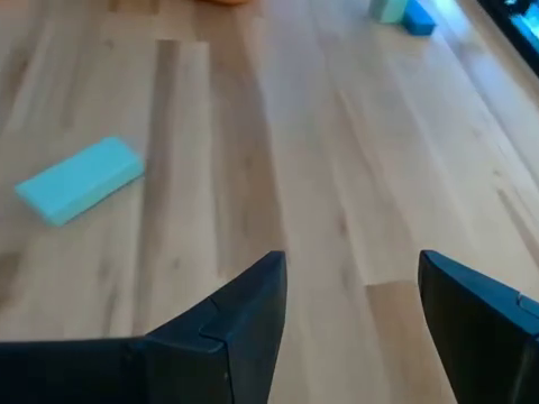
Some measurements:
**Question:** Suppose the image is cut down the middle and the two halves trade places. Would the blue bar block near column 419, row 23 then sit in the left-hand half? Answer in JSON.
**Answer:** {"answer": "yes"}

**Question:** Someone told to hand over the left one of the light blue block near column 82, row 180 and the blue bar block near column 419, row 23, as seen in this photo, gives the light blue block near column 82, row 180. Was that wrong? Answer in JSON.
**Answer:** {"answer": "no"}

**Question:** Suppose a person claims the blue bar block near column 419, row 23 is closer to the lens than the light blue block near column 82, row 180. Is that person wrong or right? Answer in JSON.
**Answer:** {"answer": "wrong"}

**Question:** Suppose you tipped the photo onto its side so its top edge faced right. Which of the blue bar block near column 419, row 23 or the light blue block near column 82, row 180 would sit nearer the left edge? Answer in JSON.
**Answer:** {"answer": "the light blue block"}

